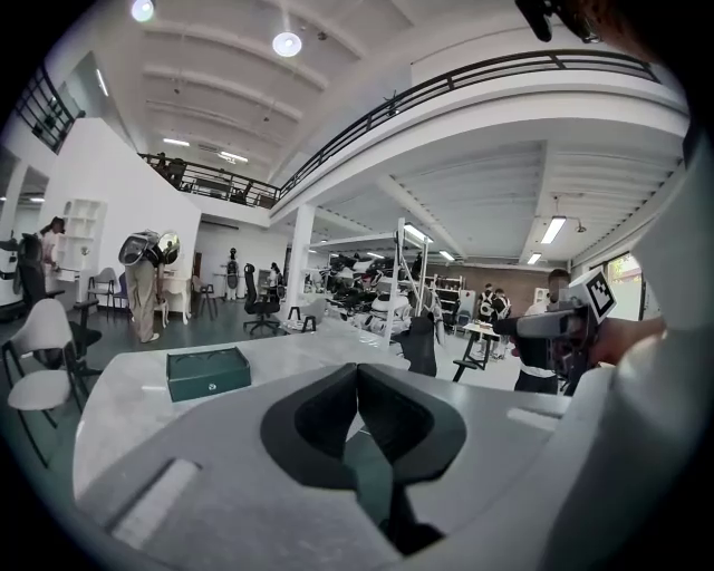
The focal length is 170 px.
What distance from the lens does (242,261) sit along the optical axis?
16.469ft

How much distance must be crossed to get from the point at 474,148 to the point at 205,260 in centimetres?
661.6

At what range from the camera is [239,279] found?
4954 mm

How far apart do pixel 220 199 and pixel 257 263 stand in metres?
2.413

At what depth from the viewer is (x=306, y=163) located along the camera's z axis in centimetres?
359.6

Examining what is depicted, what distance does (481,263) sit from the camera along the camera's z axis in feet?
16.849

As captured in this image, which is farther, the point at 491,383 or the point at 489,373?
the point at 489,373

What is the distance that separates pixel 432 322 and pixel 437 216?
102.50 inches

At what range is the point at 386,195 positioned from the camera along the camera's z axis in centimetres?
284.1

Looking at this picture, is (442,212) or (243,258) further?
(243,258)

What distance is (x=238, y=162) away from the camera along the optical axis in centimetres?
583.0

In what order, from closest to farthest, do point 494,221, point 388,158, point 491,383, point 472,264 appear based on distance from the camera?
point 388,158
point 491,383
point 494,221
point 472,264

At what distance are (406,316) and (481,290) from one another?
501.1 centimetres

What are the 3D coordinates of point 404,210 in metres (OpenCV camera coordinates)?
(0.995, -1.498, 3.285)

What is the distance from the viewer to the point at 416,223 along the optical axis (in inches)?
151.30

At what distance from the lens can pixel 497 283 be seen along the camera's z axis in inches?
187.35

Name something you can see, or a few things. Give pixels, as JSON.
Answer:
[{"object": "box", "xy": [208, 371]}]

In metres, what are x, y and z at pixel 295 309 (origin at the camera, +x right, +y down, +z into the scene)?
(-0.856, 0.383, 2.260)
